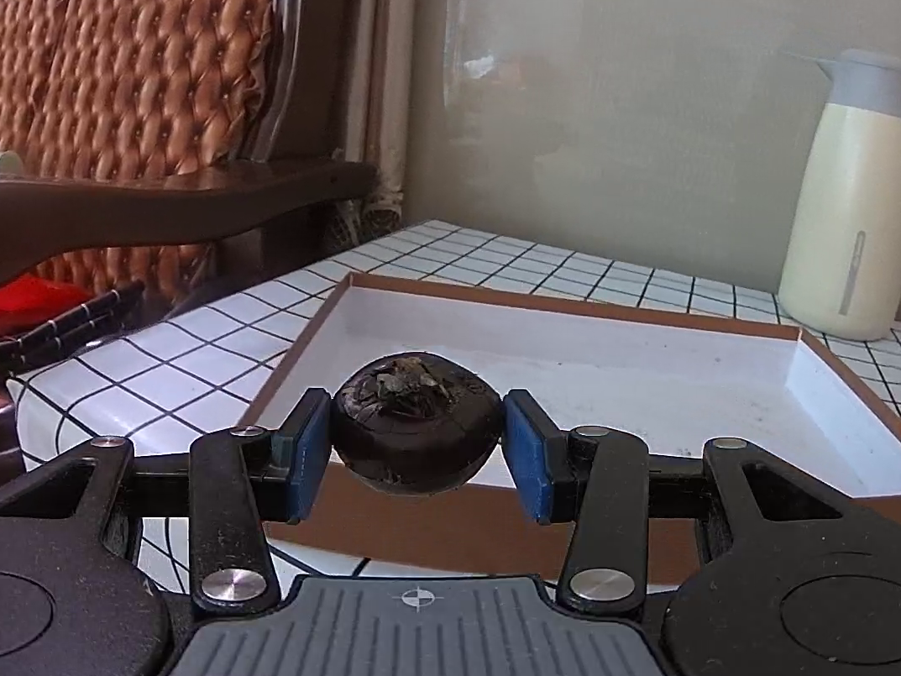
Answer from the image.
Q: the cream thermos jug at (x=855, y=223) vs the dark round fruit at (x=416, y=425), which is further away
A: The cream thermos jug
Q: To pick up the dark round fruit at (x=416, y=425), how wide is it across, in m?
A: About 0.04 metres
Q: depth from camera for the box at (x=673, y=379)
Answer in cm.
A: About 40 centimetres
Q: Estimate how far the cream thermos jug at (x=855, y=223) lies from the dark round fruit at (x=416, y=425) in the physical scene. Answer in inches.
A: About 21 inches
